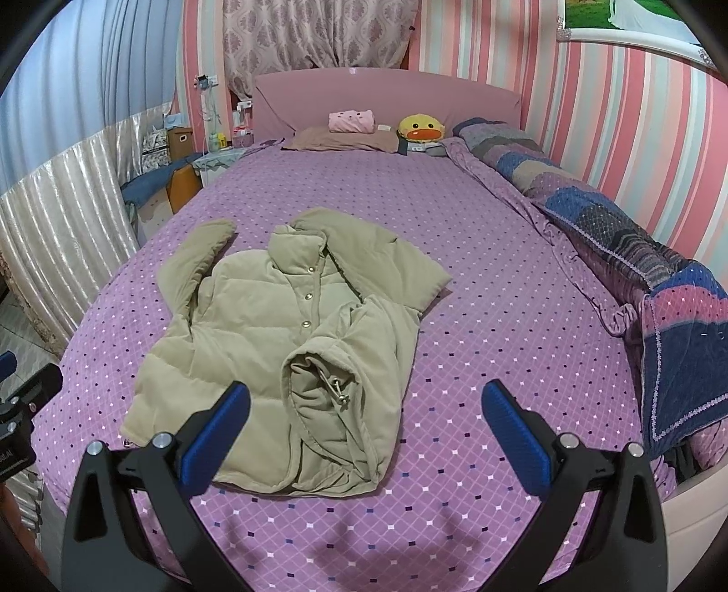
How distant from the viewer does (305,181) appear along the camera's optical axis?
1025 mm

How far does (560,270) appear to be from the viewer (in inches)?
25.09

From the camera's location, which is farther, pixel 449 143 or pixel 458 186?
pixel 449 143

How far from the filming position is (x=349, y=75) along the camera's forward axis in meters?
1.355

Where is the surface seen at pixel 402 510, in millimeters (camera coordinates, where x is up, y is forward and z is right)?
(-257, 269, 44)

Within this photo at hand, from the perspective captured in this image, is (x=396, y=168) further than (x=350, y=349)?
Yes

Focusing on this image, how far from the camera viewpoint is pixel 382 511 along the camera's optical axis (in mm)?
269

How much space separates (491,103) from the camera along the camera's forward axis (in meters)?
1.366

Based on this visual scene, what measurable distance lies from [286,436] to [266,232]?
57.6 cm

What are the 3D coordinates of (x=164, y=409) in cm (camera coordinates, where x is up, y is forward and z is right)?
(-15.2, 29.3, -28.1)

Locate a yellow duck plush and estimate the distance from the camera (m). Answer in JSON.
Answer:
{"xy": [421, 128], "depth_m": 1.412}

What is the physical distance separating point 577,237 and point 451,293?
469 mm

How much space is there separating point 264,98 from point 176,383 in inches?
74.79

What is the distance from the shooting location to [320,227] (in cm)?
62.1

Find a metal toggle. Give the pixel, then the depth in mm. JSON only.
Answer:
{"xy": [340, 395], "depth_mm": 280}

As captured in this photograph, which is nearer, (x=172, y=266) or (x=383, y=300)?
(x=383, y=300)

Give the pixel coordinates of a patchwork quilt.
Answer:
(614, 236)

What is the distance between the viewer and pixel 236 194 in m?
0.957

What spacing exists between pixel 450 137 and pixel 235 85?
5.037ft

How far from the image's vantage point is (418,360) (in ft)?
1.441
